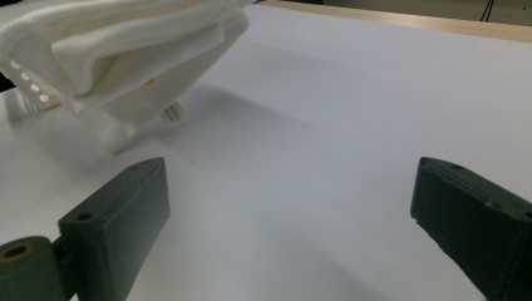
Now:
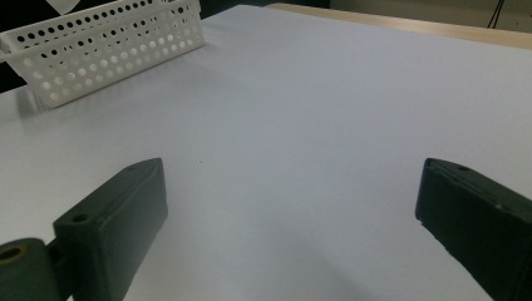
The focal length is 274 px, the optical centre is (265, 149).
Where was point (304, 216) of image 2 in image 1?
[300, 216]
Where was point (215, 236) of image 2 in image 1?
[210, 239]
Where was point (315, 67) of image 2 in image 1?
[309, 64]
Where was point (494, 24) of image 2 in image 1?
[487, 17]
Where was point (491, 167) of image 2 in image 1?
[487, 163]
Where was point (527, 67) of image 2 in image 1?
[521, 61]
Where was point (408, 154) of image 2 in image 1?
[404, 152]
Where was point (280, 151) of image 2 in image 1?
[275, 150]
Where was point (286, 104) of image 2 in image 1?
[281, 103]
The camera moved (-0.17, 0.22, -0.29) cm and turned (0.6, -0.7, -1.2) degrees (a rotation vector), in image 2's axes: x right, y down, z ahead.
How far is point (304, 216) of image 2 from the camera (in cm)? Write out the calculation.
Same point in image 1: (300, 216)
Lens distortion: small
Corrected for the turn = (300, 216) rotated by (-0.6, 0.7, 1.2) degrees = (302, 220)
Shift in y = 220 - 216 = 4 px, too small to triangulate
Depth ~ 17.7 cm
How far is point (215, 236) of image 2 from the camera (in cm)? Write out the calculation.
Same point in image 1: (210, 239)
Lens distortion: small
Corrected for the turn = (210, 239) rotated by (-0.6, 0.7, 1.2) degrees = (211, 241)
Shift in y = 241 - 236 = 5 px, too small to triangulate
Depth ~ 17.7 cm
